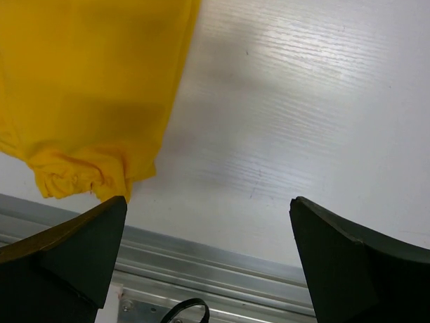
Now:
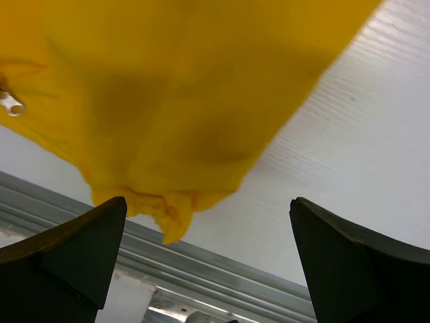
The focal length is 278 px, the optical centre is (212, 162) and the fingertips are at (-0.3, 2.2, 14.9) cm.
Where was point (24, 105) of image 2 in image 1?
out of view
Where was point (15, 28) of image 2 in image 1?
out of view
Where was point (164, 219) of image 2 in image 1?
[101, 188]
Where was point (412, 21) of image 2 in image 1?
out of view
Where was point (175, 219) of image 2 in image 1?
[111, 186]
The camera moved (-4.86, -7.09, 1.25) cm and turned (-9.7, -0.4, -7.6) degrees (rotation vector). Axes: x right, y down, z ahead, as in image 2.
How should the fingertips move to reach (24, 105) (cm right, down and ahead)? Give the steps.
Same point in image 1: out of view, so can't triangulate
Estimated depth: about 21.0 cm
Right of the camera: about -14.4 cm
Down from the camera: about -4.4 cm
From the fingertips = (right, down, depth) - fingertips = (-14.4, -4.4, 21.0) - (-0.3, 2.2, 14.9) = (-14.1, -6.6, 6.1) cm
Between the fingers? no
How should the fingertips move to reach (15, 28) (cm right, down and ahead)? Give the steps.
Same point in image 1: out of view, so can't triangulate
Estimated depth: about 18.0 cm
Right of the camera: about -13.0 cm
Down from the camera: about -8.8 cm
From the fingertips = (right, down, depth) - fingertips = (-13.0, -8.8, 18.0) - (-0.3, 2.2, 14.9) = (-12.7, -11.0, 3.1) cm
Between the fingers? no
